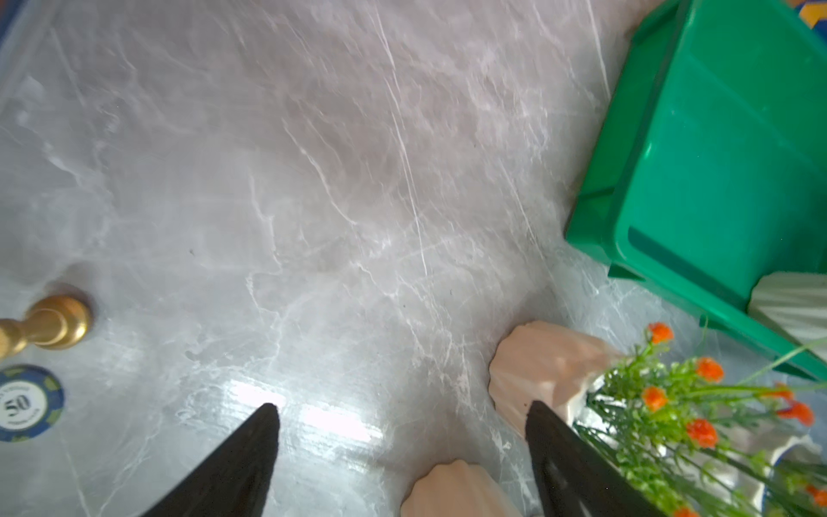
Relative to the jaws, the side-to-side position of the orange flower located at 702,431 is 4 inches right.
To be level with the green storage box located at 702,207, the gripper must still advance 9 inches.
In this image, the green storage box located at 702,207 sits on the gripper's right.
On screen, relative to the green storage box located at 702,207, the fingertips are lower.
